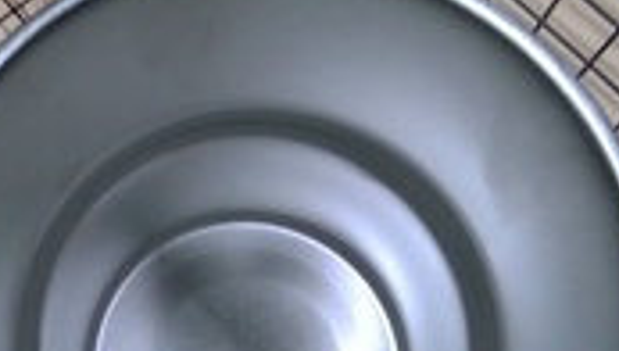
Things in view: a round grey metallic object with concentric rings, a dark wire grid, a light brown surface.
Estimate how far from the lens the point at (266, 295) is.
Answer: roughly 10.5 cm
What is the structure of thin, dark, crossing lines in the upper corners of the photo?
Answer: A wire grid
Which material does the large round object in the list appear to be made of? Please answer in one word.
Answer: Metal
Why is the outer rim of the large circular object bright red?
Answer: The outer rim is not red; it is a shiny silver colour.
